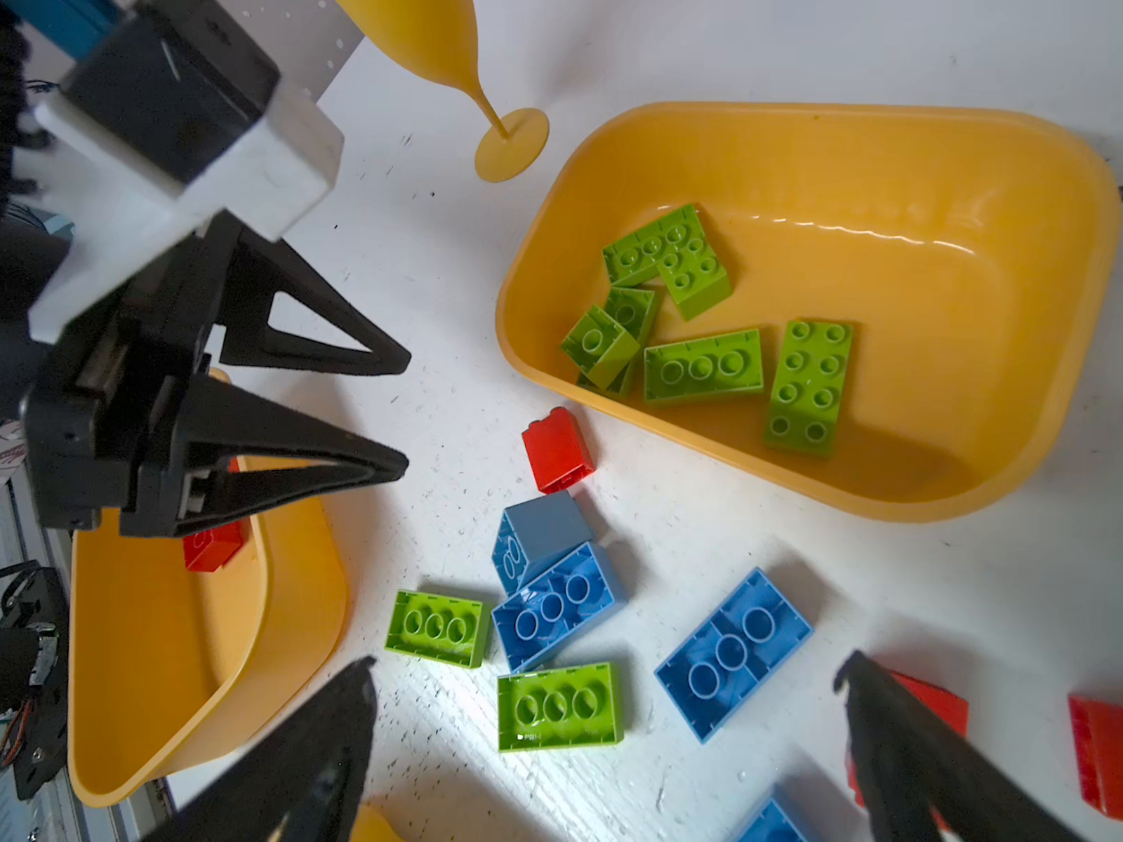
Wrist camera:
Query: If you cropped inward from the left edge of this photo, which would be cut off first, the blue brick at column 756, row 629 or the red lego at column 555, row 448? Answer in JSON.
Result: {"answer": "the red lego"}
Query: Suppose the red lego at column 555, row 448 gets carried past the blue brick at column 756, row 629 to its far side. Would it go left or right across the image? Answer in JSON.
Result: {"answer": "right"}
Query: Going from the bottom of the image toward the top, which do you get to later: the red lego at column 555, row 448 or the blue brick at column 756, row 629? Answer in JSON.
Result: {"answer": "the red lego"}
